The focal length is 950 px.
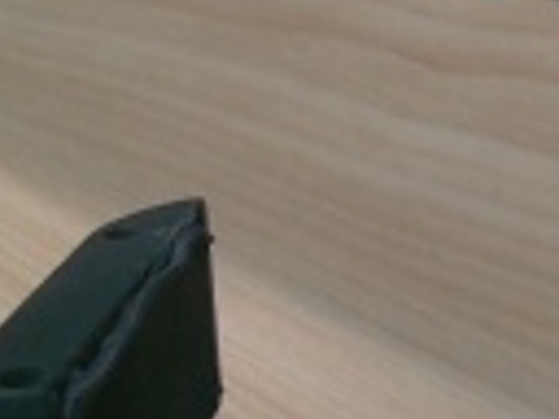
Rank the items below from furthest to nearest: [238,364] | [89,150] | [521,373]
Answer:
[89,150] > [238,364] > [521,373]

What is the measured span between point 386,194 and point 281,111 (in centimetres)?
3.7

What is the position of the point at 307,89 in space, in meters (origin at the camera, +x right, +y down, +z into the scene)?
(0.008, -0.029, 0.232)

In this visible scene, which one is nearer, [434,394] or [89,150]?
[434,394]

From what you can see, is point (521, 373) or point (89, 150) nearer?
point (521, 373)

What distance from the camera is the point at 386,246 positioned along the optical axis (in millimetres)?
204

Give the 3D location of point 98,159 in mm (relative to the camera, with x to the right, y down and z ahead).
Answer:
(-42, -12, 240)

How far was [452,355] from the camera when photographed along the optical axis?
18.6 cm

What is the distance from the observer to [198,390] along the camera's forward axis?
96 millimetres

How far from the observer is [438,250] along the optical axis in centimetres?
19.9

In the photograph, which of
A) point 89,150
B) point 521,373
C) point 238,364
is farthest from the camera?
point 89,150

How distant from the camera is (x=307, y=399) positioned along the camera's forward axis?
0.191 m

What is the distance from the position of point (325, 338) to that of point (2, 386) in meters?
0.129

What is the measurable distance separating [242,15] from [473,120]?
0.072m

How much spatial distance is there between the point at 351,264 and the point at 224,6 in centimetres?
8.8

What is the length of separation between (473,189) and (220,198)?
58 millimetres

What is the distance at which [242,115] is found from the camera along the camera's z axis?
234mm

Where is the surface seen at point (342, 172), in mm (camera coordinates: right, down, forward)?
(15, -8, 217)

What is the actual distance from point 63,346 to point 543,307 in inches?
5.09

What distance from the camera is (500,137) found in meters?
0.208

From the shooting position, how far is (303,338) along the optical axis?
198 mm

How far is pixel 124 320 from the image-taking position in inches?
3.23
